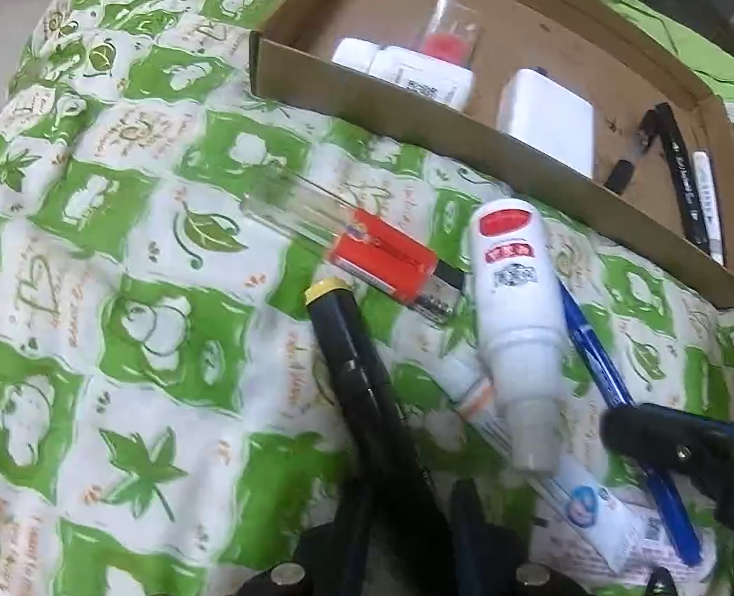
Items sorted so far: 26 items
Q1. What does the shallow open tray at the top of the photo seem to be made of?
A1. It seems to be made of brown cardboard.

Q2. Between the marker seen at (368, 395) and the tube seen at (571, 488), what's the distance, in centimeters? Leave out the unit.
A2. 7.9

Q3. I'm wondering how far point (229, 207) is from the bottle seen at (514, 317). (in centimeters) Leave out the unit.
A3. 9.8

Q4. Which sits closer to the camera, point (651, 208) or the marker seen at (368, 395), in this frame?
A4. marker seen at (368, 395)

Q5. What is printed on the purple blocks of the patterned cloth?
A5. The blocks are green and white, not purple.

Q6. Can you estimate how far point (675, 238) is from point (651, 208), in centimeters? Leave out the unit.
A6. 5.2

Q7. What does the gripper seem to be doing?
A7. Picking up a black pen-like object

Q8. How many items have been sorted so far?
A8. 26 items

